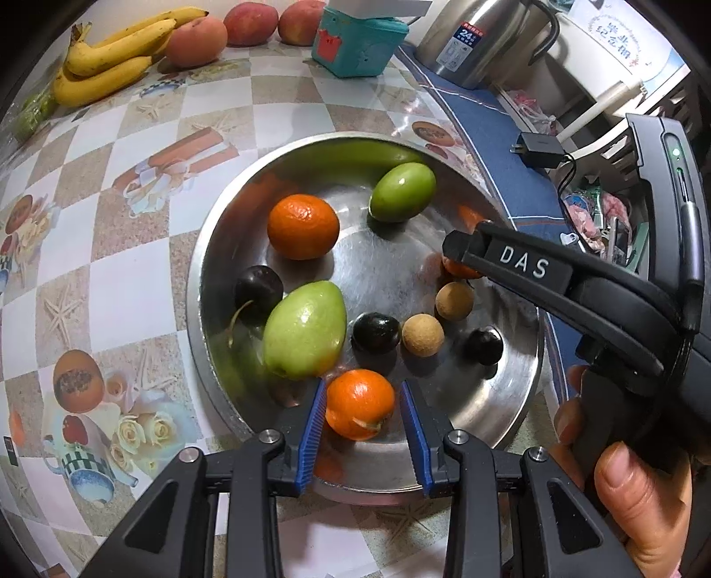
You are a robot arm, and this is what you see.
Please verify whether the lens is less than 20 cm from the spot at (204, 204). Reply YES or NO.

YES

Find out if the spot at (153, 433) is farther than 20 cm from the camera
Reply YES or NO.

NO

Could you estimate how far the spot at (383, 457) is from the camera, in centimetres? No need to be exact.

about 14 cm

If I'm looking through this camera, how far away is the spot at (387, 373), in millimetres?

about 166 mm

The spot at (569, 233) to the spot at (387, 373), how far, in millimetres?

about 359 mm

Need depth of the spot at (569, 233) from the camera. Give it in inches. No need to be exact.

about 12 in

